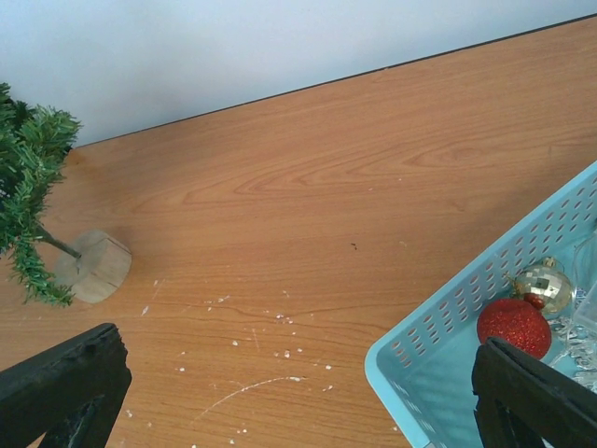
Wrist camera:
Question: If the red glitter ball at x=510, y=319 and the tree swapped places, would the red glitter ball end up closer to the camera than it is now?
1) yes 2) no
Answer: 2) no

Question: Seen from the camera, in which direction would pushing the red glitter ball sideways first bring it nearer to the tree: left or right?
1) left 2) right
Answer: 1) left

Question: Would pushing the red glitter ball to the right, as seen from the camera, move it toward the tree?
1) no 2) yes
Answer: 1) no

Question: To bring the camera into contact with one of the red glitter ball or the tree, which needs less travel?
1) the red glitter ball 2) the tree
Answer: 1) the red glitter ball

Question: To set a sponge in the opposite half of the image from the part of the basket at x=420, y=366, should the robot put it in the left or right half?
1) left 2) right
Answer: 1) left

